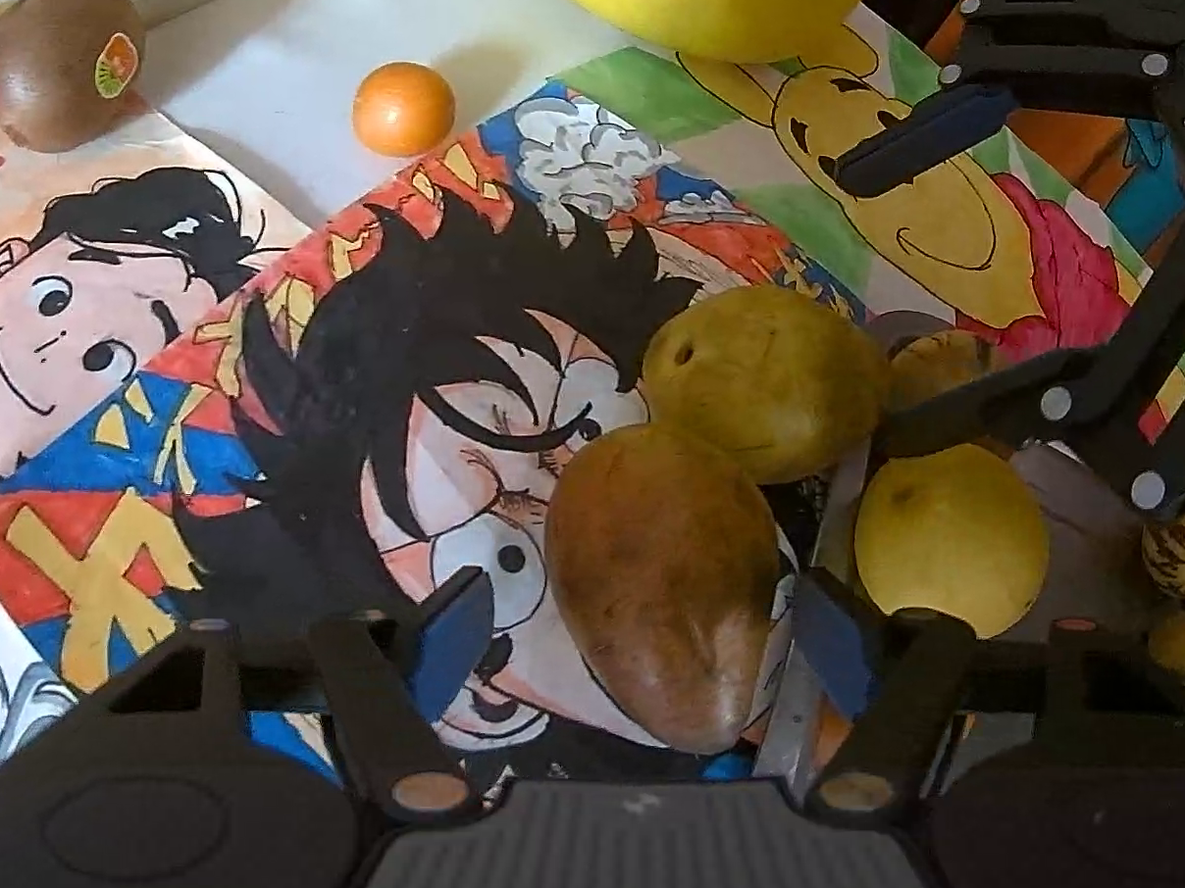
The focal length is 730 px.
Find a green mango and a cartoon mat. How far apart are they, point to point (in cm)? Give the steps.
Green mango: at (766, 382), depth ≈ 17.2 cm
Cartoon mat: at (142, 346), depth ≈ 16.4 cm
Gap across the image ≈ 16.6 cm
Depth gap = 17.2 - 16.4 = 0.8 cm
Distance = √(gap across the image² + depth gap²) = √(16.6² + 0.8²) = 16.6 cm
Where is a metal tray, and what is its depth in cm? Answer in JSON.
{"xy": [840, 500], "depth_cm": 20.4}
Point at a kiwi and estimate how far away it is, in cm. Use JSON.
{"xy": [65, 59], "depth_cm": 15.2}
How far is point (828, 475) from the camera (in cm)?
21.3
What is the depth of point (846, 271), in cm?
27.8
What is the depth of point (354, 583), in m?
0.158
